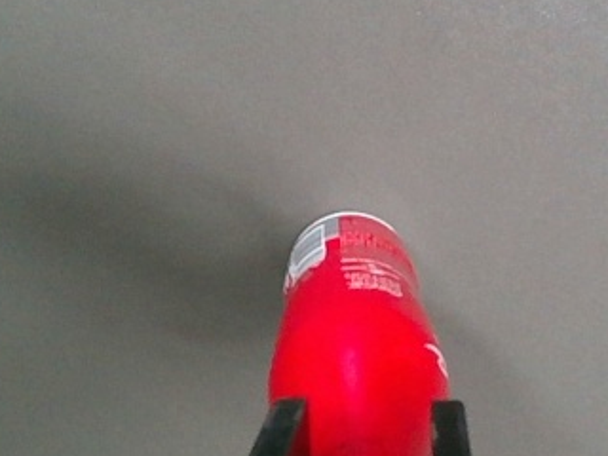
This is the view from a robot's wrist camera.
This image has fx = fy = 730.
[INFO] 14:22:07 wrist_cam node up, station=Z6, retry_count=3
(1) Give me the range from the camera to the spot at (306,137).
Solution: approximately 11.3 inches
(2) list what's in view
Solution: red can, dark gripper tips, grey surface
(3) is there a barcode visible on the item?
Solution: yes, near its far end
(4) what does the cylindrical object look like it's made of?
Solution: metal, probably aluminium
(5) Check whether the distance from the camera to the spot at (192,430) is below 21 inches. (yes/no)
Solution: yes
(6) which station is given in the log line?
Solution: The station is Z6.
(7) Camera-to-bottle located at (350,341) range?
Solution: approximately 7.3 inches
